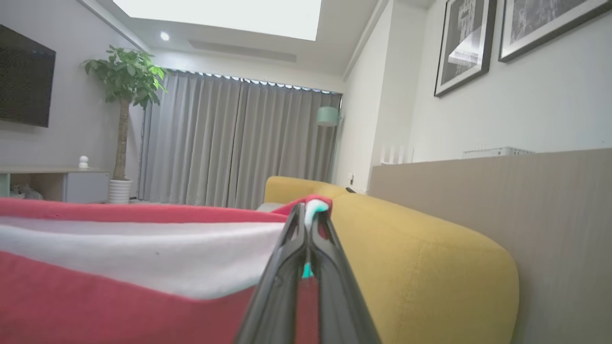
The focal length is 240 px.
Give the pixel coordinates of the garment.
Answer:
[119,249]

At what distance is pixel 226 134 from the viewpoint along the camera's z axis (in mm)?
3541

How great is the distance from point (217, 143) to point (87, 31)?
181.9cm

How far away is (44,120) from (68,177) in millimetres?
562

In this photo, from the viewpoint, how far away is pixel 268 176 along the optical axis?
142.31 inches

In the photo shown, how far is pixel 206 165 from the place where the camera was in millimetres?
3554

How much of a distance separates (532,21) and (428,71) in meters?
0.821

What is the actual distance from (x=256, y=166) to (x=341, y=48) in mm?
1959

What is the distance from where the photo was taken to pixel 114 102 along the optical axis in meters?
2.875

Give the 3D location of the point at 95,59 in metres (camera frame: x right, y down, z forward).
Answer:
(-2.266, -1.418, 2.424)

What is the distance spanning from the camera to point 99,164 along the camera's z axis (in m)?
2.770

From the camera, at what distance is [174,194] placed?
139.68 inches

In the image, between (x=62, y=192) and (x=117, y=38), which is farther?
(x=117, y=38)

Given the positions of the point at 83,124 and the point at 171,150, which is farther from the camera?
the point at 171,150

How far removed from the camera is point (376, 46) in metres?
2.035

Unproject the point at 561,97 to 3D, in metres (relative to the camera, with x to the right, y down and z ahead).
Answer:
(0.839, -0.310, 0.731)

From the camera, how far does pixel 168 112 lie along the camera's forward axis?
136.71 inches

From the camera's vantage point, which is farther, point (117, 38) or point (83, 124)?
point (117, 38)
